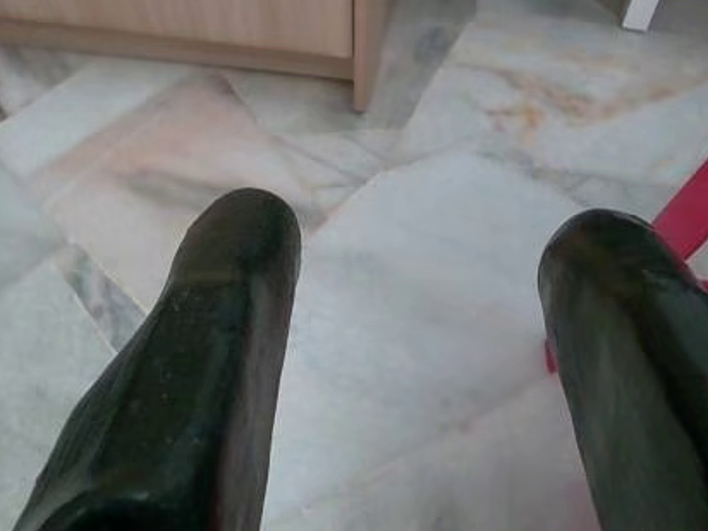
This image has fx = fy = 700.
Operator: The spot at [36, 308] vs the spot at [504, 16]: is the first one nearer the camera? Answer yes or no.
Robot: Yes.
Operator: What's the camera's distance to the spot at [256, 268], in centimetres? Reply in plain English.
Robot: The distance between the lens and the spot at [256, 268] is 8.1cm.
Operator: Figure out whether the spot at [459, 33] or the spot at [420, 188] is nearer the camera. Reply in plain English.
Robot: Out of the spot at [420, 188] and the spot at [459, 33], closest to the camera is the spot at [420, 188].
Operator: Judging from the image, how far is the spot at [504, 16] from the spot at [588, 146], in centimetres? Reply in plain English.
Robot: The straight-line distance between the spot at [504, 16] and the spot at [588, 146] is 28.2cm.
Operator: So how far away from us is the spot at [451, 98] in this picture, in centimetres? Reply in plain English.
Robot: The range from the camera to the spot at [451, 98] is 93.1cm.
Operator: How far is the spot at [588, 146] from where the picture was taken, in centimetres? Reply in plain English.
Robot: The camera depth at the spot at [588, 146] is 88.4cm.
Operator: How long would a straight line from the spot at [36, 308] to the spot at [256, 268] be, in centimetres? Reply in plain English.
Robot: As the crow flies, the spot at [36, 308] to the spot at [256, 268] is 74.1cm.
